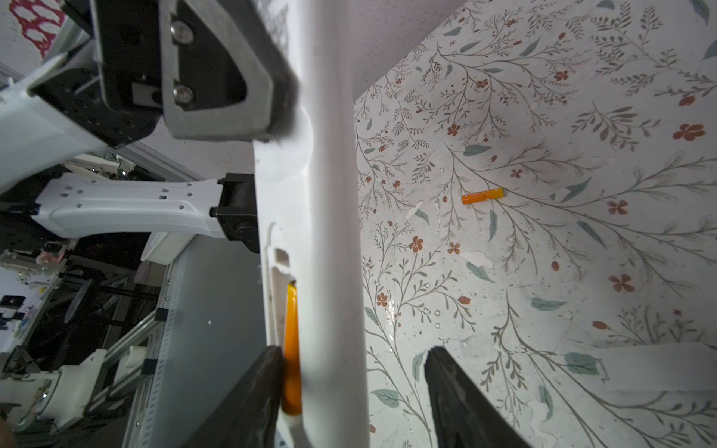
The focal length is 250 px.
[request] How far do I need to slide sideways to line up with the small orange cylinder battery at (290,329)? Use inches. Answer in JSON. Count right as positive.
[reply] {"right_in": -0.9}
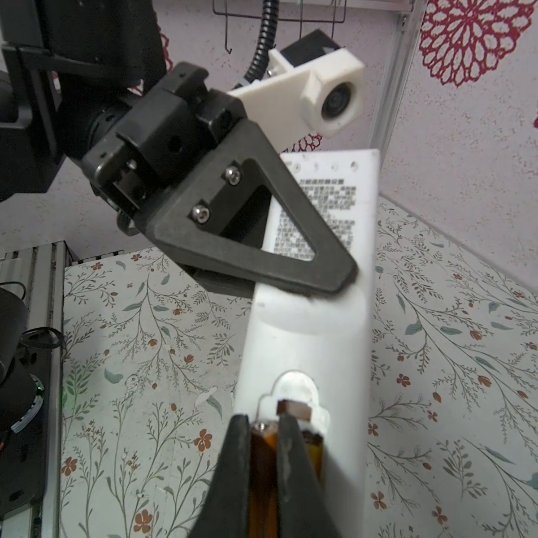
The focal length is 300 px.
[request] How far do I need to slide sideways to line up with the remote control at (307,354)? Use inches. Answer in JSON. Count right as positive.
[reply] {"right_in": 0.7}
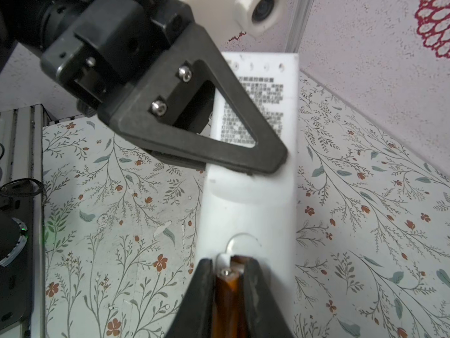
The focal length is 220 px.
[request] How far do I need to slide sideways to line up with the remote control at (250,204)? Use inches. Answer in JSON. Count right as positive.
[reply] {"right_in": 0.5}
